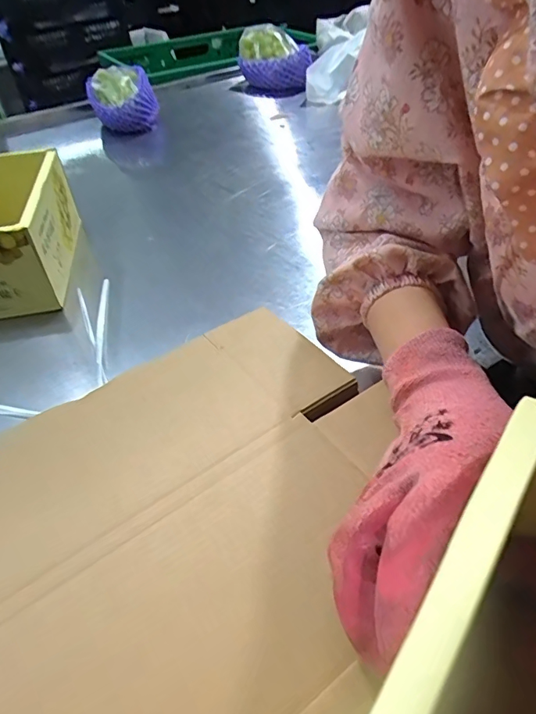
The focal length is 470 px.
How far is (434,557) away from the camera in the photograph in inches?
5.98

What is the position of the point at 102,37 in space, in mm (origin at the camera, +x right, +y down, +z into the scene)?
(-730, -1413, 2054)

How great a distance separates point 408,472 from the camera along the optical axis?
0.635 ft

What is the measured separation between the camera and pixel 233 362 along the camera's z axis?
0.331 meters

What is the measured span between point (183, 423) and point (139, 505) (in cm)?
6.1

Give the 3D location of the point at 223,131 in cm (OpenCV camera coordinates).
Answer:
(-10.1, -50.6, 104.4)

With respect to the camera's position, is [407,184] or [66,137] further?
[66,137]

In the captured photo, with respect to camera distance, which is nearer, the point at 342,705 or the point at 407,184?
the point at 342,705

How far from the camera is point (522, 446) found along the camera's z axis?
0.469ft

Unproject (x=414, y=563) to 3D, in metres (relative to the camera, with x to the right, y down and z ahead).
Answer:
(0.047, 0.066, 0.149)

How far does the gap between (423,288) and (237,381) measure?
0.444 ft

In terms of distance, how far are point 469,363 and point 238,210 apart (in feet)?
1.837

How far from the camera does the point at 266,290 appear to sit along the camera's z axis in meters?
0.577

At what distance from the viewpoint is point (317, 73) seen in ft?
3.499

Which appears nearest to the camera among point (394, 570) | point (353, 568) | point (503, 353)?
point (394, 570)

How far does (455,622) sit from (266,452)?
16.9 cm

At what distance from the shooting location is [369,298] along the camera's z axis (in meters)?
0.308

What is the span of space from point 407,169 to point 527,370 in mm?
179

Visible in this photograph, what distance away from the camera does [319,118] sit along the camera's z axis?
1.040 m

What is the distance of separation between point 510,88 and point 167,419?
0.245m

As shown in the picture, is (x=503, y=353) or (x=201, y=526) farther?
(x=503, y=353)

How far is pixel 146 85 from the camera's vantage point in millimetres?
1006

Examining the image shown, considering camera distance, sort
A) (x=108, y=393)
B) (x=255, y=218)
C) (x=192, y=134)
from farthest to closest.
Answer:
(x=192, y=134) → (x=255, y=218) → (x=108, y=393)
